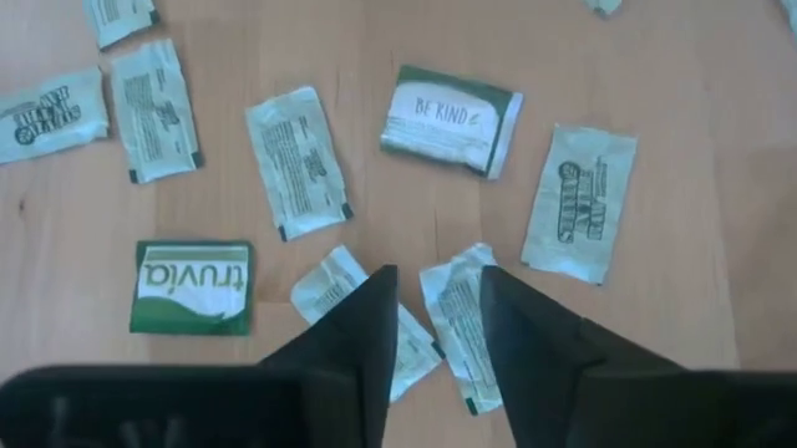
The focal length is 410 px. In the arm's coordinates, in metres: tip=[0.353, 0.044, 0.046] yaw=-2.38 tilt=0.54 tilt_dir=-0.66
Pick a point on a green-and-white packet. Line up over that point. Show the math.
Green-and-white packet: pixel (452, 279)
Spot straight below the gripper: (435, 292)
Offset right in the image ≈ 0.006 m
Offset up in the image ≈ 0.005 m
Image right, in the arm's axes = (cos(yaw), sin(yaw)) = (cos(-2.38), sin(-2.38)) = (-0.724, -0.690)
Image up, in the arm's axes = (-sin(yaw), cos(yaw)) = (0.690, -0.724)
Move = offset right × image right + offset up × image up = 0.006 × (-0.724, -0.690) + 0.005 × (0.690, -0.724) = (-0.001, -0.008) m
Target = tip + move = (0.353, 0.044) + (-0.001, -0.008) = (0.352, 0.036) m
Distance to move = √((-0.001)² + (-0.008)²) = 0.008 m
Lined up to begin with (within 0.02 m)? 0.008 < 0.02, so yes
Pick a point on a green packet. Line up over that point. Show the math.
Green packet: pixel (192, 298)
Spot straight below the gripper: (435, 292)
Offset right in the image ≈ -0.102 m
Offset up in the image ≈ -0.003 m
Image right, in the arm's axes = (cos(yaw), sin(yaw)) = (cos(-2.38), sin(-2.38)) = (-0.724, -0.690)
Image up, in the arm's axes = (-sin(yaw), cos(yaw)) = (0.690, -0.724)
Move = offset right × image right + offset up × image up = -0.102 × (-0.724, -0.690) + (-0.003) × (0.690, -0.724) = (0.072, 0.073) m
Target = tip + move = (0.353, 0.044) + (0.072, 0.073) = (0.425, 0.117) m
Distance to move = √(0.072² + 0.073²) = 0.103 m
Lined up to begin with (within 0.02 m)? 0.103 ≥ 0.02, so no
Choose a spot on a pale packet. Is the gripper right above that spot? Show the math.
Pale packet: pixel (54, 116)
Spot straight below the gripper: (435, 292)
Offset right in the image ≈ -0.174 m
Offset up in the image ≈ 0.079 m
Image right, in the arm's axes = (cos(yaw), sin(yaw)) = (cos(-2.38), sin(-2.38)) = (-0.724, -0.690)
Image up, in the arm's axes = (-sin(yaw), cos(yaw)) = (0.690, -0.724)
Move = offset right × image right + offset up × image up = -0.174 × (-0.724, -0.690) + 0.079 × (0.690, -0.724) = (0.180, 0.063) m
Target = tip + move = (0.353, 0.044) + (0.180, 0.063) = (0.533, 0.107) m
Distance to move = √(0.180² + 0.063²) = 0.191 m
Lined up (within 0.02 m)? 0.191 ≥ 0.02, so no
